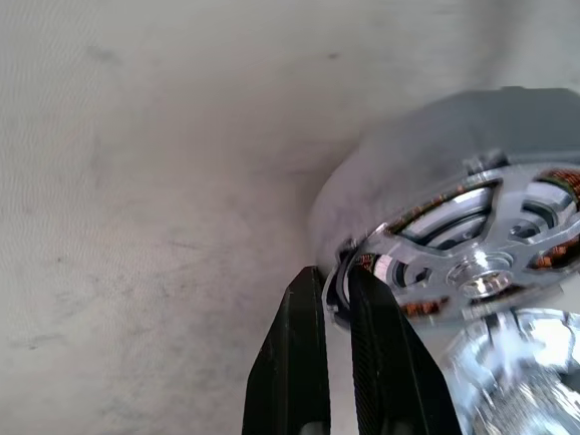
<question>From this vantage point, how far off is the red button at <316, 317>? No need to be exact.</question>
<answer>This photo doesn't show any red button.</answer>
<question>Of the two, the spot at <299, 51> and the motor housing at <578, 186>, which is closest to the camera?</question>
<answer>Closer: the motor housing at <578, 186></answer>
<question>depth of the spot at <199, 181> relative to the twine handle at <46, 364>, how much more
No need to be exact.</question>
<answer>I can't see the twine handle here.</answer>
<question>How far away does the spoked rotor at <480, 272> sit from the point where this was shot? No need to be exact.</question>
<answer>Roughly 10 cm.</answer>
